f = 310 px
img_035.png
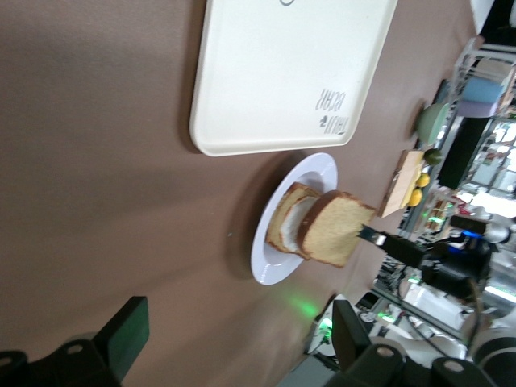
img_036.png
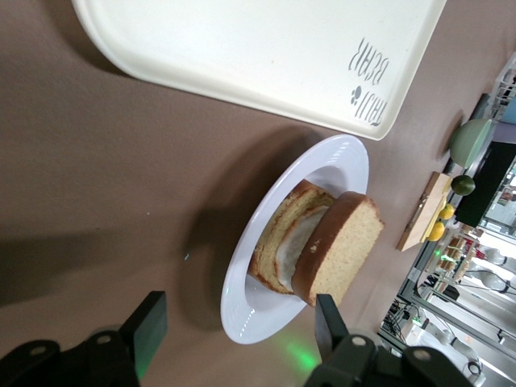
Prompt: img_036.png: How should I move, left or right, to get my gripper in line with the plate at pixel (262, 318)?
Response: right

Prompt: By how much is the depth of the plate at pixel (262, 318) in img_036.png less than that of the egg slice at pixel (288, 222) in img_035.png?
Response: 15.3 cm

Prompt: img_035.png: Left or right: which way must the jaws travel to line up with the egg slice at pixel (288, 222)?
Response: right

